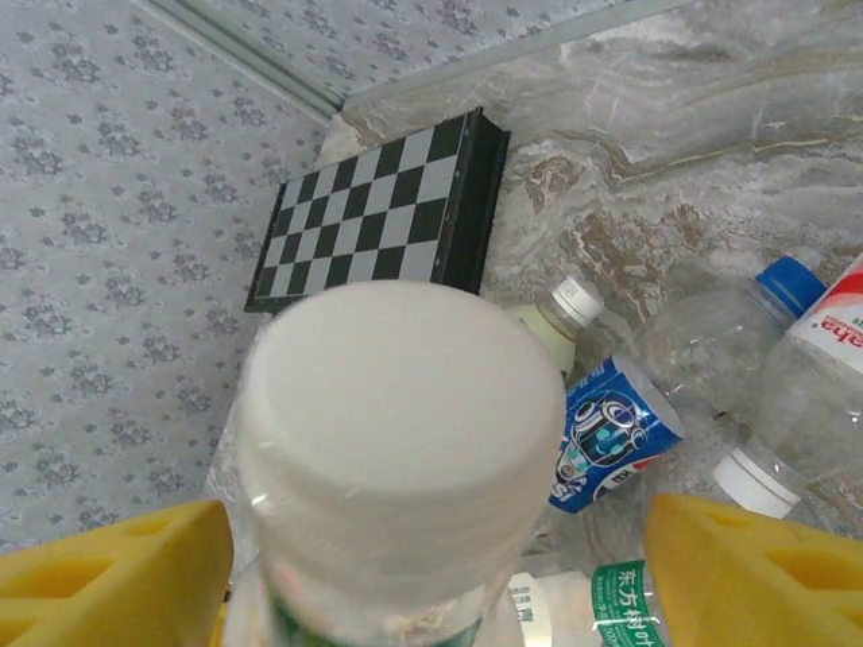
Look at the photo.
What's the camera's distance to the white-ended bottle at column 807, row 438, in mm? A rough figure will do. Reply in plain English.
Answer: The white-ended bottle at column 807, row 438 sits about 222 mm away.
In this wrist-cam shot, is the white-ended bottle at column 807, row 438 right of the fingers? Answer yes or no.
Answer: Yes
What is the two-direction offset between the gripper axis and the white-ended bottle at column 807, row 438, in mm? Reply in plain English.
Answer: You'd move 158 mm to the right and 67 mm down.
